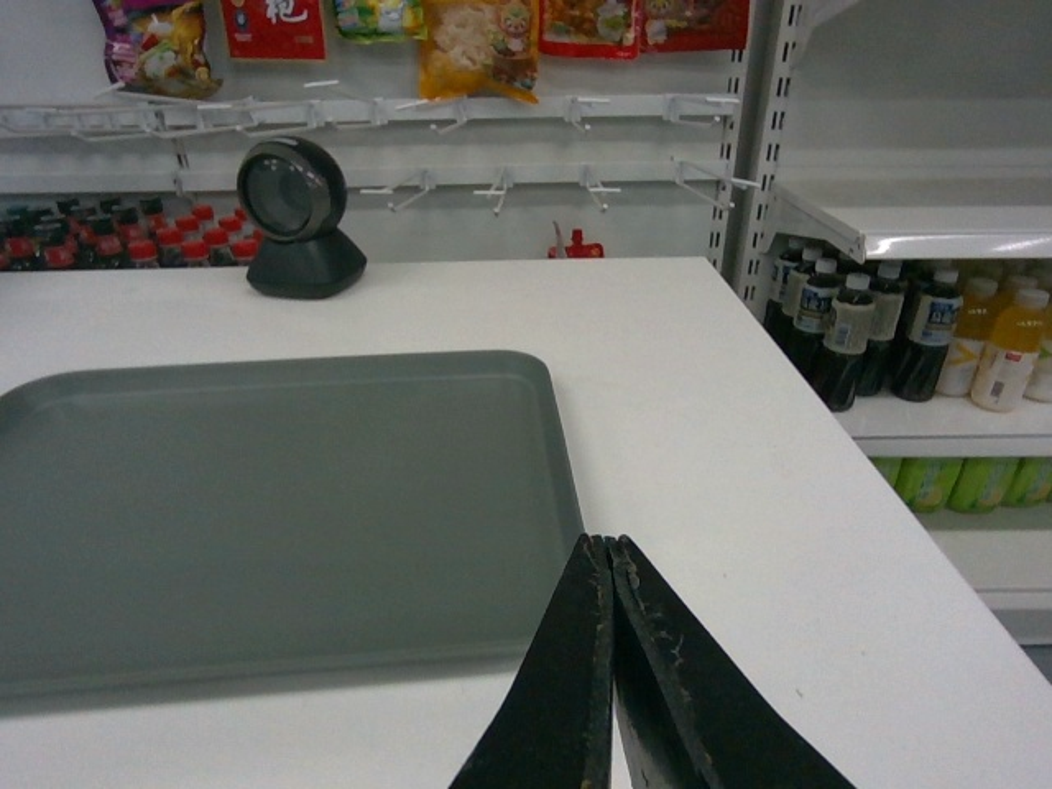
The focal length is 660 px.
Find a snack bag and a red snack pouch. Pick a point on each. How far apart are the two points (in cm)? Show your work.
Snack bag: pixel (480, 48), depth ≈ 95.9 cm
Red snack pouch: pixel (669, 28), depth ≈ 98.4 cm
Difference across the image ≈ 28.4 cm
Depth difference = 98.4 − 95.9 = 2.5 cm
Distance = √(difference across the image² + depth difference²) = √(28.4² + 2.5²) = 28.5 cm
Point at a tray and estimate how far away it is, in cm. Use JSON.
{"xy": [421, 475], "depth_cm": 37.1}
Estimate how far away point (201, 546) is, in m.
0.33
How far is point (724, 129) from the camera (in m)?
1.10
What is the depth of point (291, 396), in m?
0.45
